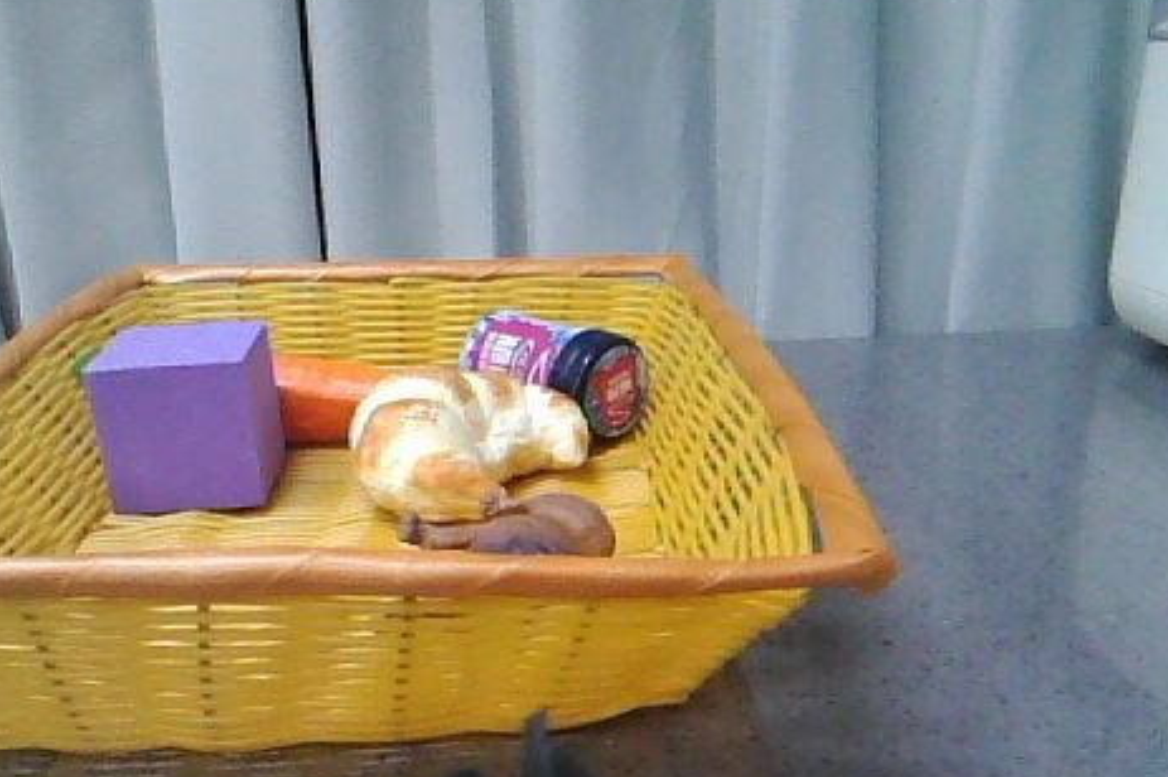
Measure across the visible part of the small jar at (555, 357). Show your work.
Actual size ~ 8.2 cm
Edge pixels: (482, 320), (644, 403)
Apparent size = sqrt((644 - 482)**2 + (403 - 320)**2) = 182 px
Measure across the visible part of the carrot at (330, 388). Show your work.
Actual size ~ 3.6 cm
Edge pixels: (330, 359), (330, 442)
Apparent size = 442 - 359 = 83 px
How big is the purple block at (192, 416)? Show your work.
Actual size ~ 7.0 cm
Edge pixels: (97, 423), (278, 411)
Apparent size = sqrt((278 - 97)**2 + (423 - 411)**2) = 181 px
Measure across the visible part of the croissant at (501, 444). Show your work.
Actual size ~ 9.6 cm
Edge pixels: (351, 444), (586, 444)
Apparent size = 586 - 351 = 235 px
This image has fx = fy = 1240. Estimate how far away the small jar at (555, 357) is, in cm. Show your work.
Distance from the camera = focal length * actual size / apparent size = 1240 * 8.2 / 182 = 55.9 cm
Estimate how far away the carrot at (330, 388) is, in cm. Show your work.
Distance from the camera = focal length * actual size / apparent size = 1240 * 3.6 / 83 = 53.8 cm
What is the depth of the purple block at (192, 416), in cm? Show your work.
Distance from the camera = focal length * actual size / apparent size = 1240 * 7.0 / 181 = 48.0 cm
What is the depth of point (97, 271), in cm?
76.0
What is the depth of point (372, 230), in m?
0.74
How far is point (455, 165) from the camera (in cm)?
73.4
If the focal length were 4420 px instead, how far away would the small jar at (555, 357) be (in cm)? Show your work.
Distance from the camera = focal length * actual size / apparent size = 4420 * 8.2 / 182 = 199.1 cm
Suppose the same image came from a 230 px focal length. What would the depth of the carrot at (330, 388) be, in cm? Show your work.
Distance from the camera = focal length * actual size / apparent size = 230 * 3.6 / 83 = 10.0 cm
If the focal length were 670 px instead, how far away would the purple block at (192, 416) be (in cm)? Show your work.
Distance from the camera = focal length * actual size / apparent size = 670 * 7.0 / 181 = 25.9 cm
